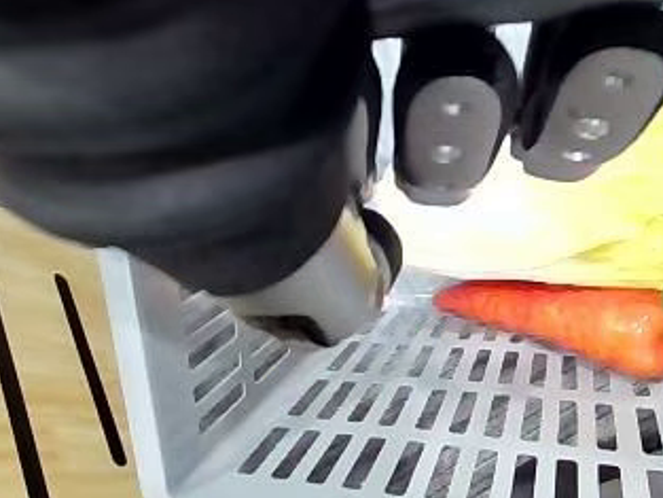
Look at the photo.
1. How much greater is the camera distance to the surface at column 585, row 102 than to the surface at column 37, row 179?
About 33mm.
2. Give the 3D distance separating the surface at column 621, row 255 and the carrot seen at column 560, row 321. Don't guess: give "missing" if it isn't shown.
About 43mm, straight-line.
